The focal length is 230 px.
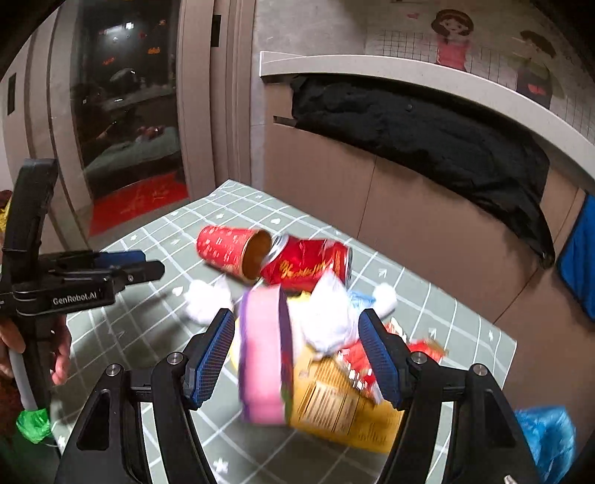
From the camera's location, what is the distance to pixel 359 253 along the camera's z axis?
32.3cm

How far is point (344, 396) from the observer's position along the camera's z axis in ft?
0.542

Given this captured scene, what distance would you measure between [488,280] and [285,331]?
0.439 m

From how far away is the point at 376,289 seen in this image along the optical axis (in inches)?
10.28

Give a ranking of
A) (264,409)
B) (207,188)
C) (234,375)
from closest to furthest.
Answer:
1. (264,409)
2. (234,375)
3. (207,188)

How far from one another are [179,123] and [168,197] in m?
0.812

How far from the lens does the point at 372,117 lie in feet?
1.372

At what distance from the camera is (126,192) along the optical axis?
1063mm

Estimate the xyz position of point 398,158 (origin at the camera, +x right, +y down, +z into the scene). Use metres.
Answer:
(0.216, -0.196, 0.417)

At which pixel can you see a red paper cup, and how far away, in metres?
(227,250), 0.252 metres

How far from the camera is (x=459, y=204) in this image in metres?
0.356

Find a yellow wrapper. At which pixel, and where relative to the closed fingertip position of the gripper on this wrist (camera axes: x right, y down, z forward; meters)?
(335,406), offset (0.032, 0.091, 0.028)

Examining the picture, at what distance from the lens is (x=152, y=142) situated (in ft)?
3.032

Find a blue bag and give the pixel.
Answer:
[547,436]

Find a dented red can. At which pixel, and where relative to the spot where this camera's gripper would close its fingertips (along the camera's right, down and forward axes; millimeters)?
(309, 261), offset (14, -27, 126)

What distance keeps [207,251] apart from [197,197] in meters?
0.630

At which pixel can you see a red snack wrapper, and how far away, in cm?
(428, 346), 17.0 cm

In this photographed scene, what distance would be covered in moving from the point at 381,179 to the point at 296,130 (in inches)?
13.05

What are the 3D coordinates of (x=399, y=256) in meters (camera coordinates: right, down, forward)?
(0.256, 0.009, 0.524)

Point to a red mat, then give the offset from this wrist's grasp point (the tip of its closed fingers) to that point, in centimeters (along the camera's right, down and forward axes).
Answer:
(138, 197), offset (-96.2, -36.9, 99.6)

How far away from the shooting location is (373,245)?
1.919 ft

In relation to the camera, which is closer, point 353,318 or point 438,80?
point 353,318

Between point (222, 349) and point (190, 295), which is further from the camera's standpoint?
point (190, 295)
